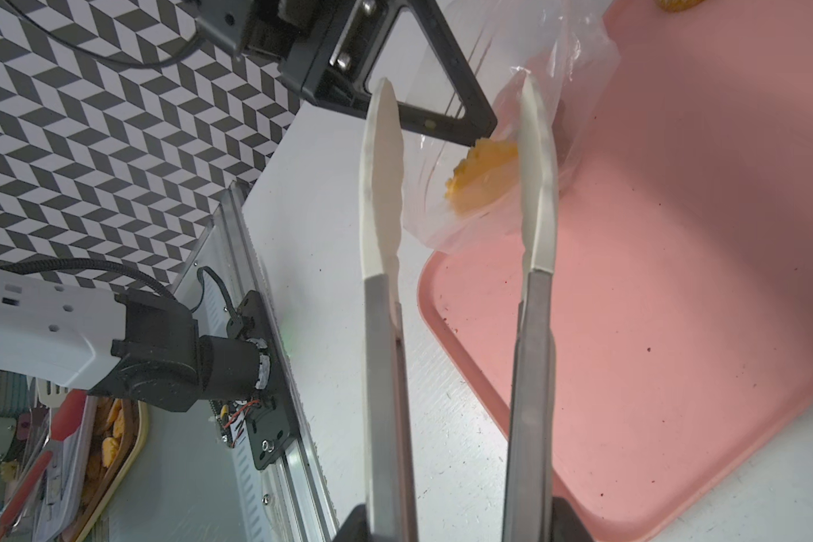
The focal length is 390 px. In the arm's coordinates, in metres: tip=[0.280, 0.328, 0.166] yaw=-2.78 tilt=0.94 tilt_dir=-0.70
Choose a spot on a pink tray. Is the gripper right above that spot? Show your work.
Pink tray: pixel (758, 241)
Going straight down, the gripper lands at: (451, 527)
Offset right in the picture ≈ 0.093 m
Offset up in the picture ≈ 0.107 m
Picture right, in the arm's axes = (cos(yaw), sin(yaw)) = (cos(-2.78), sin(-2.78)) = (-0.935, -0.354)
Picture up, in the arm's axes = (-sin(yaw), cos(yaw)) = (0.354, -0.935)
Move = offset right × picture right + offset up × picture up = 0.093 × (-0.935, -0.354) + 0.107 × (0.354, -0.935) = (-0.049, -0.133) m
New position = tip + move = (0.280, 0.328) + (-0.049, -0.133) = (0.231, 0.195) m
Distance to move = √((-0.049)² + (-0.133)²) = 0.142 m
Lined up (within 0.02 m)? 0.142 ≥ 0.02, so no
